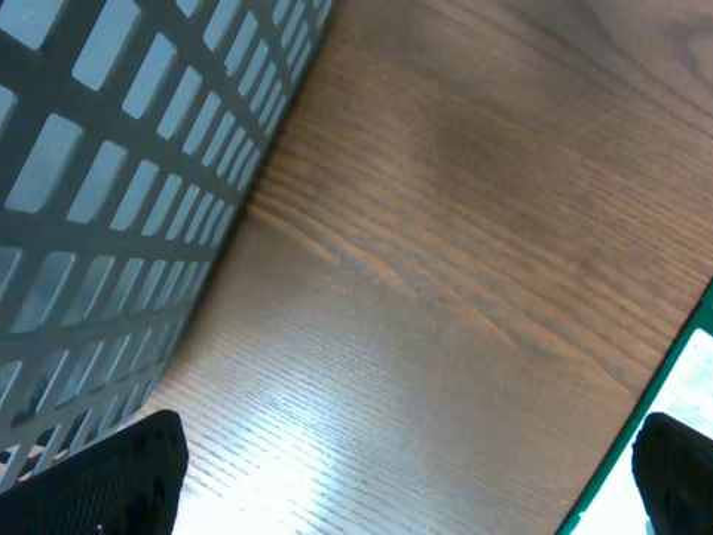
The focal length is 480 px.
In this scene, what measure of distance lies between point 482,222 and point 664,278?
5.28 inches

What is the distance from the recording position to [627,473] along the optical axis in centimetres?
30.5

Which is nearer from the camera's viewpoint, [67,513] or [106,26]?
[67,513]

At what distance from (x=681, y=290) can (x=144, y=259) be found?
33.2cm

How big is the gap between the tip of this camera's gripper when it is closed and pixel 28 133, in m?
0.112

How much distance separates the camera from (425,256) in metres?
0.334

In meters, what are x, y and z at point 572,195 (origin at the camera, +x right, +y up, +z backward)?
(0.152, 0.051, -0.326)

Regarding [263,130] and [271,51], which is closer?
[271,51]

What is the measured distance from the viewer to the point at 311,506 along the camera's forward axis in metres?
0.332

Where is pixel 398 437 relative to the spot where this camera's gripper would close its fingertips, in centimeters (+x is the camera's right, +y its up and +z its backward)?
(2.0, -8.2, -23.4)

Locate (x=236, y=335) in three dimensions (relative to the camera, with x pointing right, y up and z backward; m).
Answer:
(-0.082, -0.047, -0.344)

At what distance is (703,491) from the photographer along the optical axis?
0.070 meters

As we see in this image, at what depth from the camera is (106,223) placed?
17.1 centimetres

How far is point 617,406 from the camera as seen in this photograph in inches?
12.37

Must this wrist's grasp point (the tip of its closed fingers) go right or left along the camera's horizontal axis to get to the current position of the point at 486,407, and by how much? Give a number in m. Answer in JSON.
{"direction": "right", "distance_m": 0.080}

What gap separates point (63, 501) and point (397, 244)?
281mm

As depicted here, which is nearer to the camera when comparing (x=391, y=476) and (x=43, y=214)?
(x=43, y=214)

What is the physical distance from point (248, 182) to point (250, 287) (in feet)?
0.253

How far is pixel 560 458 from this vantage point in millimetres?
316

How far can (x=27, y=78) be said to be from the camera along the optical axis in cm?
11.5

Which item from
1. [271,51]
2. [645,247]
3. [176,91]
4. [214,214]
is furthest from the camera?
[645,247]

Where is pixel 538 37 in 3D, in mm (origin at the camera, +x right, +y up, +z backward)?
(131, 166, -335)

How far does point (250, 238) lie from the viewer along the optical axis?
34.7cm

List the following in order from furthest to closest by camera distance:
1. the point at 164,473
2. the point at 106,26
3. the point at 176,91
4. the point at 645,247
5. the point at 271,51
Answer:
the point at 645,247 → the point at 271,51 → the point at 176,91 → the point at 106,26 → the point at 164,473

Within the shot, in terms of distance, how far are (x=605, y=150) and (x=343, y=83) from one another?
0.192m

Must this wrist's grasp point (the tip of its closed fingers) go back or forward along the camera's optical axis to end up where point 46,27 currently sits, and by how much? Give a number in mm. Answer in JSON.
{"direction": "forward", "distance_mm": 19}

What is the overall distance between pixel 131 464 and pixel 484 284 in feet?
0.908
